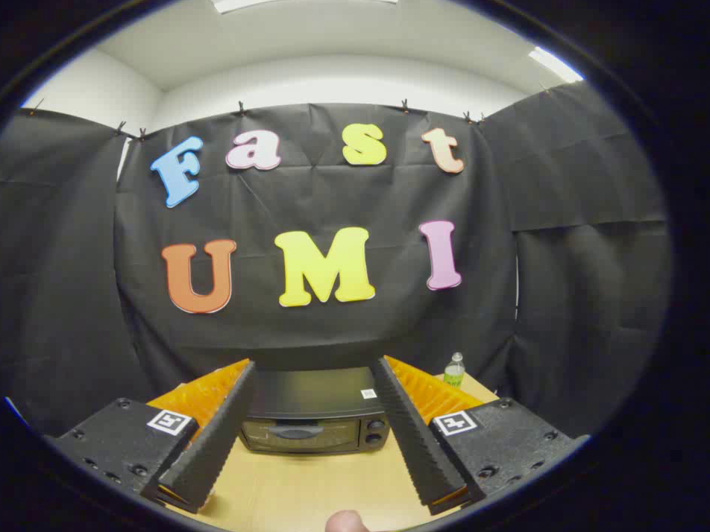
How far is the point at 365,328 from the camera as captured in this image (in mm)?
867

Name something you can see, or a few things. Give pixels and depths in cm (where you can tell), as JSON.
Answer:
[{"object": "toaster oven", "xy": [316, 418], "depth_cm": 37.2}, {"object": "tabletop", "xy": [312, 480]}, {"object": "green-capped bottle", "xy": [453, 369], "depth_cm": 58.7}]

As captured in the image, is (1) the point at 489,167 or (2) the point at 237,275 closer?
(2) the point at 237,275

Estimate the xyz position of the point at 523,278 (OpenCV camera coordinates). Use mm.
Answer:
(862, 59, 1024)

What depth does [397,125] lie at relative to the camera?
1060mm

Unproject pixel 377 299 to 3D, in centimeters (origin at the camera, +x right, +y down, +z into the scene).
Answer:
(8.4, 14.1, 90.3)

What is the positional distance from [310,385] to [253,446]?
239mm

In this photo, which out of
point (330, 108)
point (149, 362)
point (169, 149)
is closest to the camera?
point (149, 362)

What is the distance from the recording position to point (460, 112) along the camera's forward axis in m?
1.174

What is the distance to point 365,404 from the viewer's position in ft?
1.378

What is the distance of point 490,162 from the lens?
1.091 metres

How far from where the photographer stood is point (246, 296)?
80.1 cm

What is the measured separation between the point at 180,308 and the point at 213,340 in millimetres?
191

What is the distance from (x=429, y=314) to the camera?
94.4 centimetres

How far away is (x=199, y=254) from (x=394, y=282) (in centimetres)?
75.6

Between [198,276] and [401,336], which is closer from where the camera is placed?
[198,276]

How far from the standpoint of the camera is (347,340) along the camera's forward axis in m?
0.842

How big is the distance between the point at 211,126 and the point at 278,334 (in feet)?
3.704
